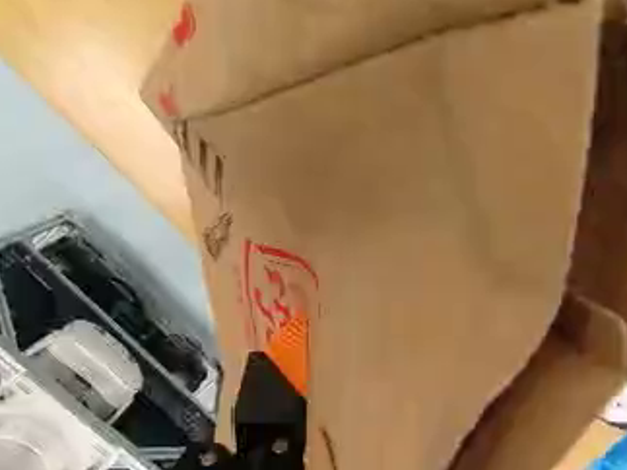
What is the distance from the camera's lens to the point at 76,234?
1.091 meters

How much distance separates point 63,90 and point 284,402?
1.346 ft

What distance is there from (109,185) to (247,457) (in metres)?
1.127

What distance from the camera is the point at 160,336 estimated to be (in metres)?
1.122

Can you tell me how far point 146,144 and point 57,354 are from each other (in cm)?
49.9

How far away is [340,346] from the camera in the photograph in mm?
104

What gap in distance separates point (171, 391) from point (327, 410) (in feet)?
3.009

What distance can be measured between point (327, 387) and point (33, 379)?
26.23 inches

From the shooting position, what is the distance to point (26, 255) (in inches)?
33.49

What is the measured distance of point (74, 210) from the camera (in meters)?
1.136

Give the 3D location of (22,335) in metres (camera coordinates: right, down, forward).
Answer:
(-0.497, 0.172, 0.782)

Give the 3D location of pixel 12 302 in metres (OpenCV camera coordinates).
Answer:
(-0.521, 0.117, 0.795)

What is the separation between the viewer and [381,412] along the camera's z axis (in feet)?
0.293

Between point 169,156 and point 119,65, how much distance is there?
0.091m

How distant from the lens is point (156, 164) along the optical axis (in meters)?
0.453

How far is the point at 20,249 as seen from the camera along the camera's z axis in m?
0.846

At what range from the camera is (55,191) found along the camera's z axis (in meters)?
1.123

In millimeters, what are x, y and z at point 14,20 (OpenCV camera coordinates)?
(-265, -189, 418)
